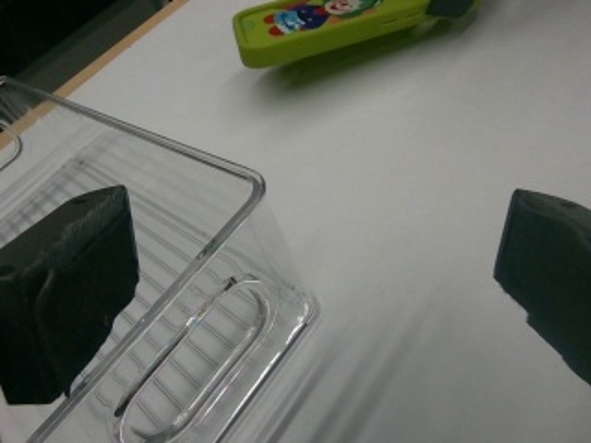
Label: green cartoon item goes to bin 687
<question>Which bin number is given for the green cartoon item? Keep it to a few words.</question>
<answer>Bin 687</answer>
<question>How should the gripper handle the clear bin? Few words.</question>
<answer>Grip the rim gently, avoid cracking it</answer>
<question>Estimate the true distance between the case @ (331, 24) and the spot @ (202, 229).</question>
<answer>approx. 150 millimeters</answer>
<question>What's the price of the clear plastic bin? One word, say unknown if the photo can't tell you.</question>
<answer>Unknown</answer>
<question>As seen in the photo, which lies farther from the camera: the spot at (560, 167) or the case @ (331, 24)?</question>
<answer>the case @ (331, 24)</answer>
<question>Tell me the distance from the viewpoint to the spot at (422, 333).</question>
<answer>approx. 147 millimeters</answer>
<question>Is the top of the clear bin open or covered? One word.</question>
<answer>Open</answer>
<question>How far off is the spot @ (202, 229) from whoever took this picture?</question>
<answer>approx. 217 millimeters</answer>
